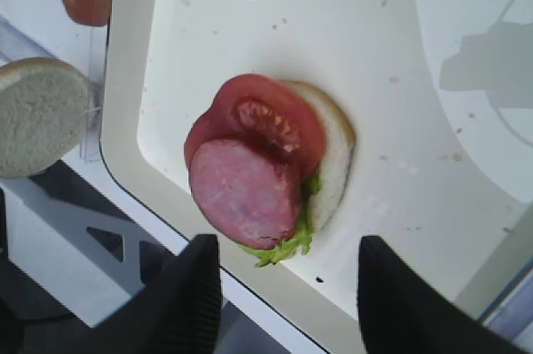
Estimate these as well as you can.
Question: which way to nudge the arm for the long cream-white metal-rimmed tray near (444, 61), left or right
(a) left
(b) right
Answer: b

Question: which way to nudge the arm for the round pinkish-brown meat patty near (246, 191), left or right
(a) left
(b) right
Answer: a

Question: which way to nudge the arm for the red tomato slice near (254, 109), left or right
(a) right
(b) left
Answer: b

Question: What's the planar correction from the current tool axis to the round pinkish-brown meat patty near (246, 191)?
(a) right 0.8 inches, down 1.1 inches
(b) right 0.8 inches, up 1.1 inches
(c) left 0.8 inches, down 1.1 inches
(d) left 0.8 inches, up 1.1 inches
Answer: c

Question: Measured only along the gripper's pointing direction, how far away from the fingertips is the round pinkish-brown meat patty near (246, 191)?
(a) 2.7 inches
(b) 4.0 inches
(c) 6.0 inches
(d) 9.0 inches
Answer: b

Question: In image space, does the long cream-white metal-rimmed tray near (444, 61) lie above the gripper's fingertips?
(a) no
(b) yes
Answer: b

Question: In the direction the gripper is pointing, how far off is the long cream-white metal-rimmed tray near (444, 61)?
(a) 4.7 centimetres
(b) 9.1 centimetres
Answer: b

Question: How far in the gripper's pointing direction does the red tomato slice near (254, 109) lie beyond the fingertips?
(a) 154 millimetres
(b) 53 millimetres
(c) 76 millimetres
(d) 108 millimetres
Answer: d

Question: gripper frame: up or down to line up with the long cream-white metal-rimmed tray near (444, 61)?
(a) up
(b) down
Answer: a

